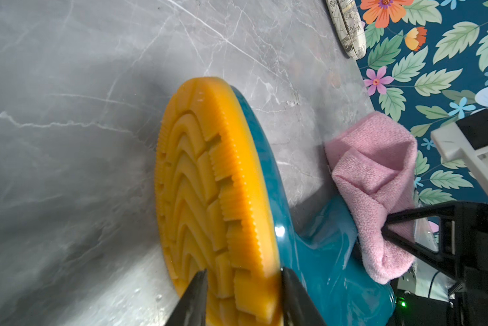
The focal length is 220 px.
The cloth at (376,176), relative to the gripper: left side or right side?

Right for the cloth at (376,176).

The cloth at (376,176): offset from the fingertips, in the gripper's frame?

Move the gripper 0.145 meters to the right, 0.043 meters down and 0.149 meters forward.

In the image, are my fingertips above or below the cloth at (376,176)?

The fingertips appear below the cloth at (376,176) in the image.

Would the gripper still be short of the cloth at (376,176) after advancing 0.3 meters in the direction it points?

nope

